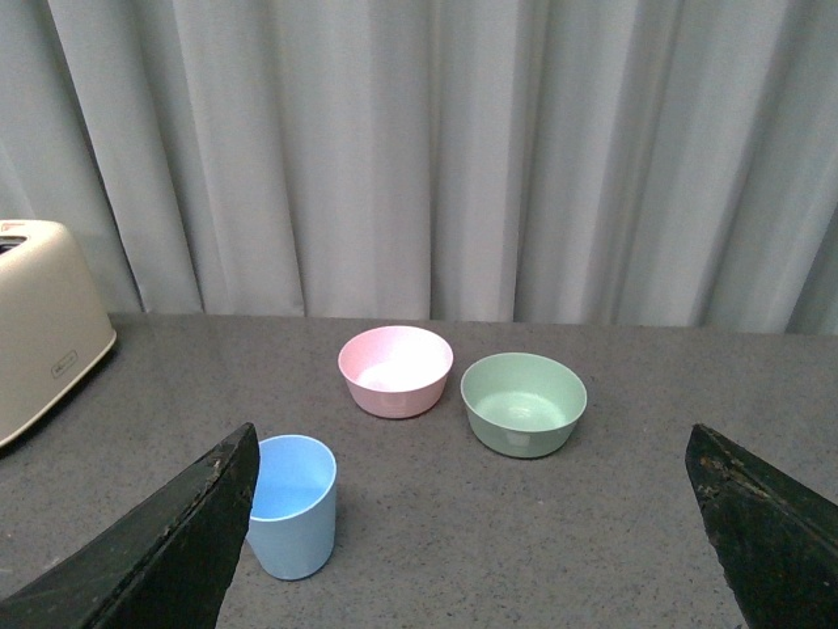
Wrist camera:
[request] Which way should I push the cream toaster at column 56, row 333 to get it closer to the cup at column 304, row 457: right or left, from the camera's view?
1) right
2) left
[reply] 1
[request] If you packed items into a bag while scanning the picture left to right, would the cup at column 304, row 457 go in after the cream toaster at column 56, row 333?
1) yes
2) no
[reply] 1
